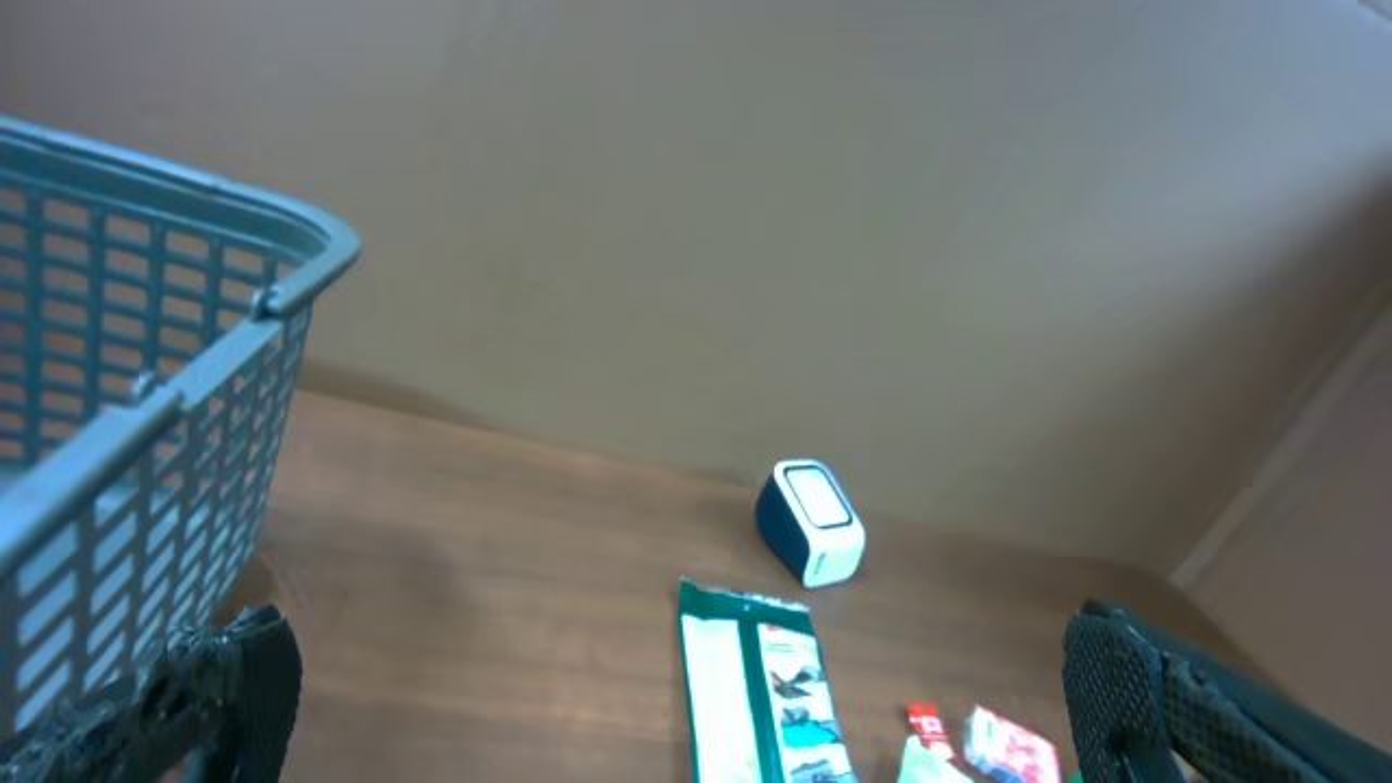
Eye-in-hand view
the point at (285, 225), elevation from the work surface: 278 mm.
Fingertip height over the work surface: 380 mm.
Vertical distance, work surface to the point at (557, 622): 0 mm.
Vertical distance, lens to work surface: 448 mm.
